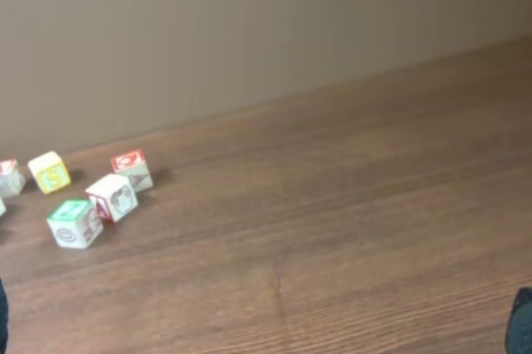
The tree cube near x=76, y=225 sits 42.9 cm from the camera.
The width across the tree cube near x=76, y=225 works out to 3.8 cm.
